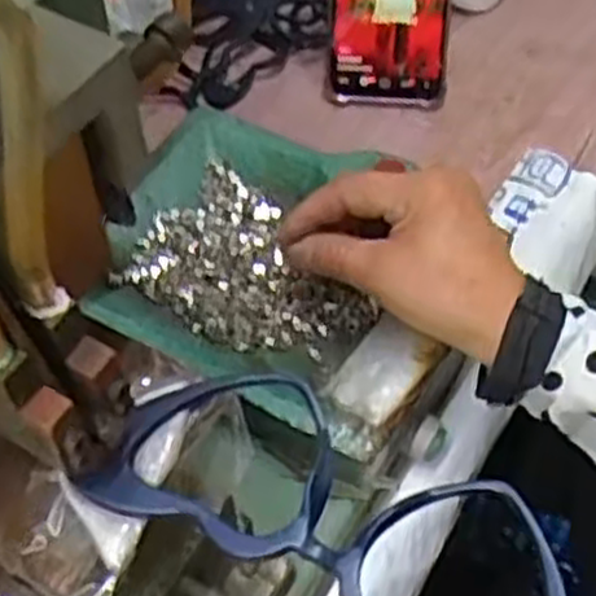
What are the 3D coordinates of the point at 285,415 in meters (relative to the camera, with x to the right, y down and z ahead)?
(-0.005, 0.051, 0.428)

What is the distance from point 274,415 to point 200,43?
0.334 meters

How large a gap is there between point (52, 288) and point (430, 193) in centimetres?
20.9

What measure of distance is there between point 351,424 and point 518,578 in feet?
1.811

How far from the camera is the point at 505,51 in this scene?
2.223 feet

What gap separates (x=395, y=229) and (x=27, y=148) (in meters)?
0.236

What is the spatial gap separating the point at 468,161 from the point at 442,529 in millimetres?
232

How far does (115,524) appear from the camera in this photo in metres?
0.278

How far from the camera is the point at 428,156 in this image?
2.025 feet

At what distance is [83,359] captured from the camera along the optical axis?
0.844ft

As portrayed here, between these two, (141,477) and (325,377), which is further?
(325,377)

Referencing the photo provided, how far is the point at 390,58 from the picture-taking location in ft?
2.082

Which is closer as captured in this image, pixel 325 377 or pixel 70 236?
pixel 70 236

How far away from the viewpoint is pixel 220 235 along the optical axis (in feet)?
1.667

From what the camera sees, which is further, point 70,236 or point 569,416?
point 569,416

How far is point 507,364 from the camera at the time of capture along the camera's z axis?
0.410m

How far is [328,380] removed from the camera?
0.450m

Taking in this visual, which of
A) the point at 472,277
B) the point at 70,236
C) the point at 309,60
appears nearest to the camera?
the point at 70,236

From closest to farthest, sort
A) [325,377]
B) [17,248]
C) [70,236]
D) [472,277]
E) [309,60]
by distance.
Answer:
1. [17,248]
2. [70,236]
3. [472,277]
4. [325,377]
5. [309,60]

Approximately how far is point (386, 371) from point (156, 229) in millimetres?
146

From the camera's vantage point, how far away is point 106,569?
272mm

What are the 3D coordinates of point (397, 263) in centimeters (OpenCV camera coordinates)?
(4.2, -1.5, 41.3)

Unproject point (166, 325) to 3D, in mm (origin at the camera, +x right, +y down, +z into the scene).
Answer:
(-62, 13, 465)
